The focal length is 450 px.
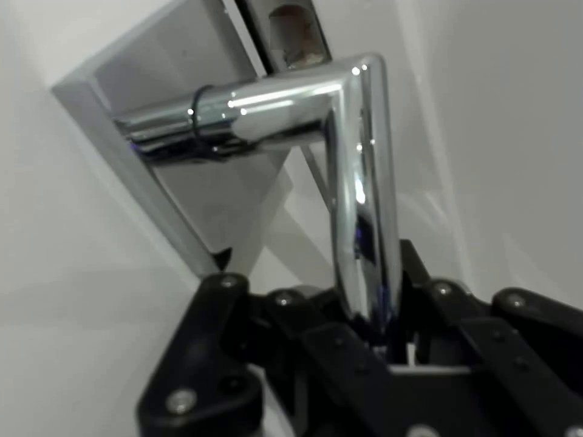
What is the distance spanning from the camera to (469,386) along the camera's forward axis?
8.9 centimetres

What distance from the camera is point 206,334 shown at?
106 mm

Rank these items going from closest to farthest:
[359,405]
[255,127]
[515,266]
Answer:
[359,405] < [255,127] < [515,266]

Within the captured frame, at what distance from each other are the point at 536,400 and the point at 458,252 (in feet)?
0.51

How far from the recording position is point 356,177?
4.45 inches

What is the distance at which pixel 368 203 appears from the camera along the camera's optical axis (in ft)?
0.37

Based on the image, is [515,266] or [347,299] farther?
[515,266]

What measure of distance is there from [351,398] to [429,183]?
0.14 m

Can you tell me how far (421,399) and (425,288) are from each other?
55 millimetres

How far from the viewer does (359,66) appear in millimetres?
111

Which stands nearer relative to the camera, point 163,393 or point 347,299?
point 163,393

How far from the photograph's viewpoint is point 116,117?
4.96 inches

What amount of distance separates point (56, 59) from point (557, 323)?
146 millimetres

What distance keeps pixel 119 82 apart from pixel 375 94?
7.2 centimetres

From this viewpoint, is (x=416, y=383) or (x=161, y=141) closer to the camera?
(x=416, y=383)

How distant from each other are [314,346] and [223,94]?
0.231 ft

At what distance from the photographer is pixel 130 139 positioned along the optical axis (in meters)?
0.13

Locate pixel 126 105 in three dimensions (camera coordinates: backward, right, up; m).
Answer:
(-0.130, -0.047, 0.032)

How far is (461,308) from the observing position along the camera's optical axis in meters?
0.12

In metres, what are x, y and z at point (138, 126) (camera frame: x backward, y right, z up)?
(-0.126, -0.042, 0.026)

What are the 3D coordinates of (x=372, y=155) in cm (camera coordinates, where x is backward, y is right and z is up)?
(-11.3, 2.1, 1.6)

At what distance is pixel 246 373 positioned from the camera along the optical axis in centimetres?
9.3

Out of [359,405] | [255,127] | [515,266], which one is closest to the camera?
[359,405]
